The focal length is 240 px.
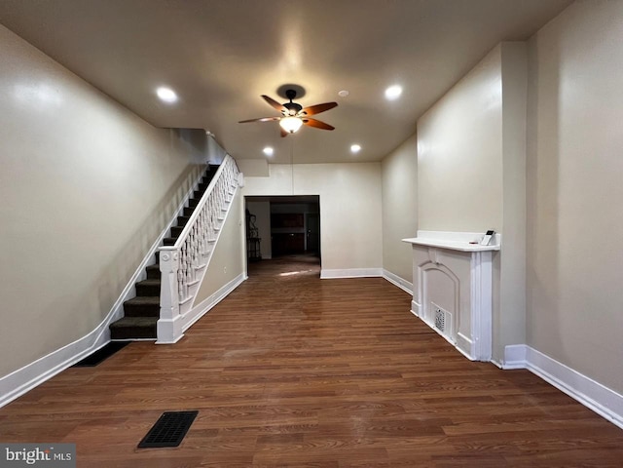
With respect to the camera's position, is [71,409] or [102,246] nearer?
[71,409]

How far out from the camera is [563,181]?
1.73m

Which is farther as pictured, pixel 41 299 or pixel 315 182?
pixel 315 182

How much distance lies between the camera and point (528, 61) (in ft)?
6.47

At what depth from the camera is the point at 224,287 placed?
176 inches

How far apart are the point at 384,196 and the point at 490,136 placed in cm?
347

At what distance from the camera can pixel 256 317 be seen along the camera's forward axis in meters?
3.37

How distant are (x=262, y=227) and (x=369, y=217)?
231 inches

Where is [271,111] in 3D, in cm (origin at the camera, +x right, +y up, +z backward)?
(-52, 159, -309)

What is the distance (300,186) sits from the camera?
575 centimetres

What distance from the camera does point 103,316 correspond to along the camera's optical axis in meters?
2.65

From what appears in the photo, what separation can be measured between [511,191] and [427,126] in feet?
5.02

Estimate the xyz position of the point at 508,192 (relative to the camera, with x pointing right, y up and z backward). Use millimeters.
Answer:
(1653, 347, -1996)

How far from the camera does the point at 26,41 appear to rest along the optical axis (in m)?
1.89

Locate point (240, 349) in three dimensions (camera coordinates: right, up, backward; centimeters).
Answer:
(-73, -120, -247)

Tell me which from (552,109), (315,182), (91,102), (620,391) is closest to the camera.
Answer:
(620,391)

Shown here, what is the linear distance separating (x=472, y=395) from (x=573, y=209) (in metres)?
1.50

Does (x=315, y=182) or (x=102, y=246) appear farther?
(x=315, y=182)

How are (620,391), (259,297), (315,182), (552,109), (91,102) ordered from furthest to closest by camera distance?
(315,182) > (259,297) > (91,102) > (552,109) > (620,391)

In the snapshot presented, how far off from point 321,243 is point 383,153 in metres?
2.44

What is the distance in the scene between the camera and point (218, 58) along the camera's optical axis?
6.86 ft

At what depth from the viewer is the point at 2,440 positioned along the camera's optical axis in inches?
55.3

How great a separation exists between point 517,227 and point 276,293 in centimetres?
371
